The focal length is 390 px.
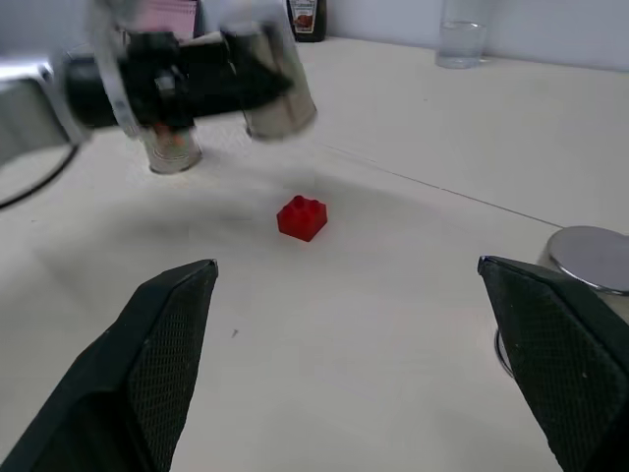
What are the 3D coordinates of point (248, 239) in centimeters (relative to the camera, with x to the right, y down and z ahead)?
(-5.0, 0.3, 31.9)

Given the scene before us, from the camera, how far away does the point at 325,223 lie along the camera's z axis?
0.328 meters

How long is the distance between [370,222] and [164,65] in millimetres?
190

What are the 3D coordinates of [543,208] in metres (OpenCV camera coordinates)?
(0.196, -0.022, 0.323)

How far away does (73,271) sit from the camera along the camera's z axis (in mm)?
302

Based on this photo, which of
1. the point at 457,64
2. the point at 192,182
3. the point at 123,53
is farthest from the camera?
the point at 457,64

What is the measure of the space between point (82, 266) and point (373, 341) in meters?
0.234

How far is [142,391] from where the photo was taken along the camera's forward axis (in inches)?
2.41

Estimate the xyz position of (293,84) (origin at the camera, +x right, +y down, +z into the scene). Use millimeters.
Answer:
(-11, -103, 263)

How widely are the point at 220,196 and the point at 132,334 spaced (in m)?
0.320

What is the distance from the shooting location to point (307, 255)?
0.301 meters

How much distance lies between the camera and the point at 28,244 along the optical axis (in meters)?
0.332

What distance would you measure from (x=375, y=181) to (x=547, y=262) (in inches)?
8.24

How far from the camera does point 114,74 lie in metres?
0.227

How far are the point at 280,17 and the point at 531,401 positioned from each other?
9.99 inches

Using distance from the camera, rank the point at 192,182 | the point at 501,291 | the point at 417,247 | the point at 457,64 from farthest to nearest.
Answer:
the point at 457,64 → the point at 192,182 → the point at 417,247 → the point at 501,291

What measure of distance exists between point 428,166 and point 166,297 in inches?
13.84

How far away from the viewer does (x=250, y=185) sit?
1.262 ft

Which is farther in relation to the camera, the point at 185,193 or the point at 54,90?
the point at 185,193

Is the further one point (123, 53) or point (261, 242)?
point (261, 242)

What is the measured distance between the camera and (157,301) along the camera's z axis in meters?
0.072

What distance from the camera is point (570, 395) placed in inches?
2.66
